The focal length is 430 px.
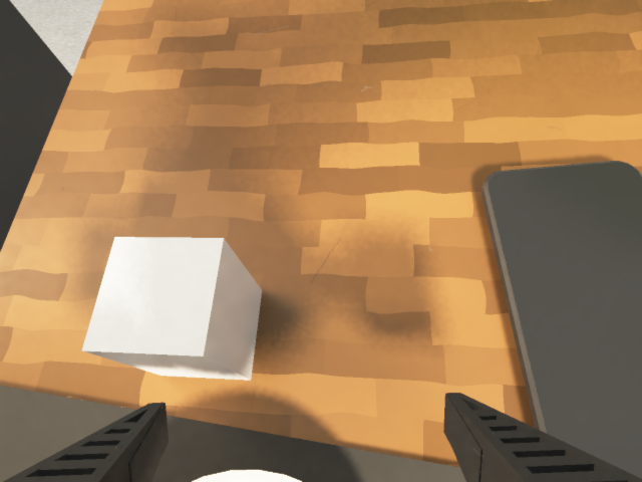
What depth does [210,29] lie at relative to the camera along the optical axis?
12.05 inches

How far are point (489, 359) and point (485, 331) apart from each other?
1.3cm

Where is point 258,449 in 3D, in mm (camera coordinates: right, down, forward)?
(-27, 90, 184)

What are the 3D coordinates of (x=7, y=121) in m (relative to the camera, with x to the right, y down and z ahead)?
(-0.472, -0.181, 0.642)

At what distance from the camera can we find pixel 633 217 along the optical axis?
20.0 centimetres

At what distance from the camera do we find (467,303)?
0.203 metres

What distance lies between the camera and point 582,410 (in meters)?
0.169

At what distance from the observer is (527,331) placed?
18.4 cm

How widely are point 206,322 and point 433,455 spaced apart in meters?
0.110

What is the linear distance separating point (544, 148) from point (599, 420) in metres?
0.139

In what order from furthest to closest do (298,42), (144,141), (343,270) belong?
(298,42), (144,141), (343,270)

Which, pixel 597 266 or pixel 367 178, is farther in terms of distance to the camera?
pixel 367 178

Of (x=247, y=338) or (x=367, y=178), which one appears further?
(x=367, y=178)

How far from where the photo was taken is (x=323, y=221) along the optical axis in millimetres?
230

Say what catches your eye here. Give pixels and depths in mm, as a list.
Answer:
- phone (575, 298): 188 mm
- block (177, 308): 151 mm

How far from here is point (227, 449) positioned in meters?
0.185

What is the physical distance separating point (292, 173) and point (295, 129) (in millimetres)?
32

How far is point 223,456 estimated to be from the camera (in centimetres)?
18.4
